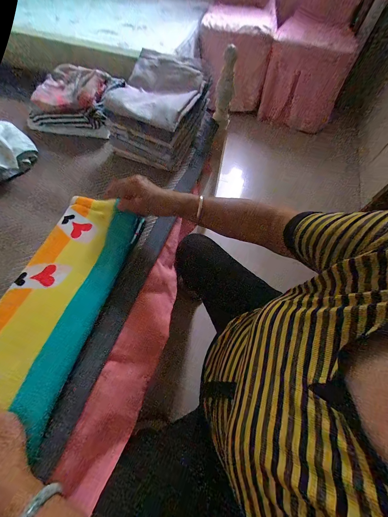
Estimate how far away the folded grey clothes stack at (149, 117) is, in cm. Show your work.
Endpoints: (171, 54), (135, 161)
Actual span ≈ 29.6 cm
Span in the image = sqrt((171 - 135)^2 + (161 - 54)^2) = 113 px
Focal length ≈ 210 px
Distance = focal length * actual span / span in the image = 210 * 29.6 / 113 = 55.0 cm
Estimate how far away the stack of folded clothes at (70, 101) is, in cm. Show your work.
Endpoints: (27, 118), (110, 134)
Actual span ≈ 24.2 cm
Span in the image = sqrt((110 - 27)^2 + (134 - 118)^2) = 85 px
Distance = focal length * actual span / span in the image = 210 * 24.2 / 85 = 59.8 cm
